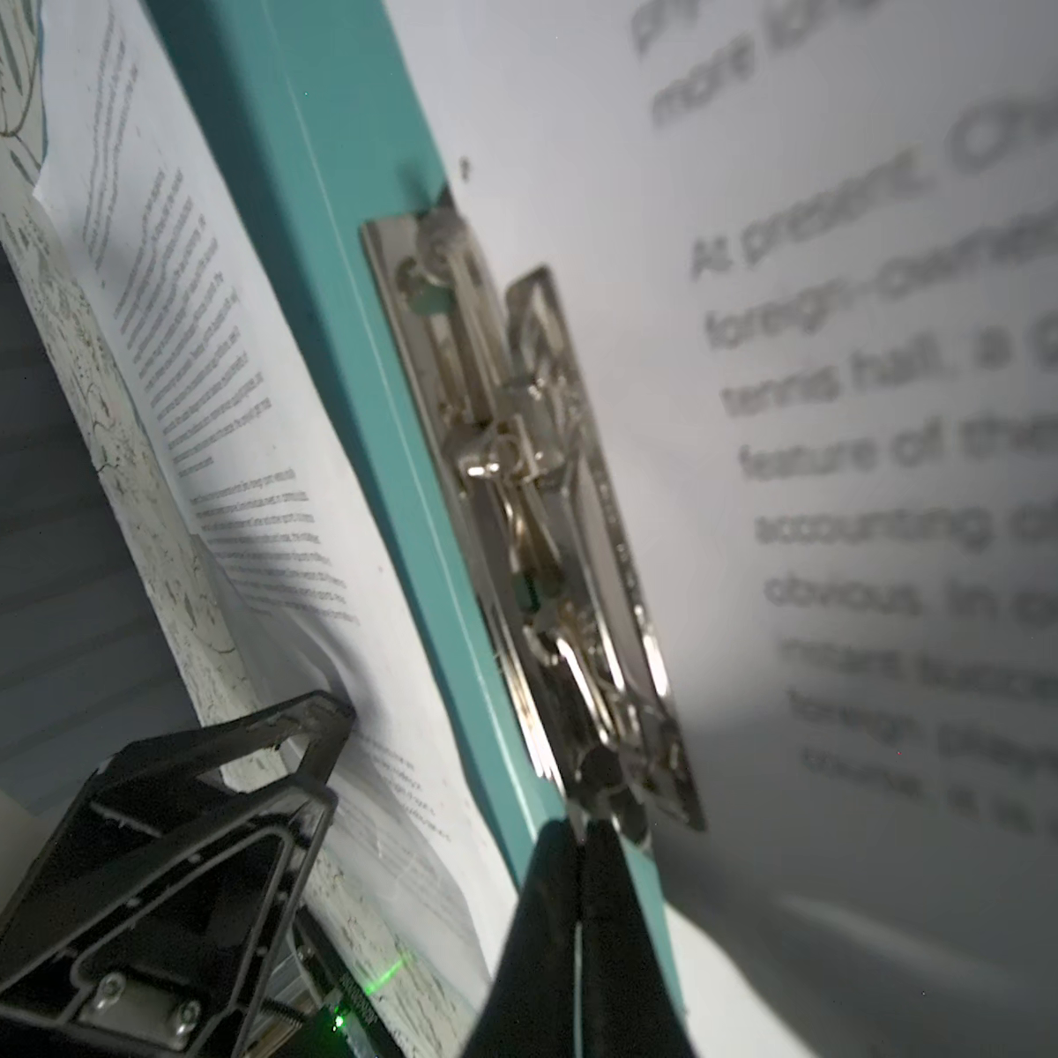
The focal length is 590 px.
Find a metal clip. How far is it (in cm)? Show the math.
Pixel: (486, 354)
Edges: (439, 203), (643, 840)
Apparent size = sqrt((643 - 439)^2 + (840 - 203)^2) = 669 px
Actual size ≈ 8.7 cm
Distance from the camera = focal length * actual size / apparent size = 590 * 8.7 / 669 = 7.7 cm
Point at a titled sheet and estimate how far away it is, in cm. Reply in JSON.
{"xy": [133, 196], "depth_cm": 15.6}
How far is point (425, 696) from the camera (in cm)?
13.6
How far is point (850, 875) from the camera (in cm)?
6.4
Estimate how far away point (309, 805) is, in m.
0.157
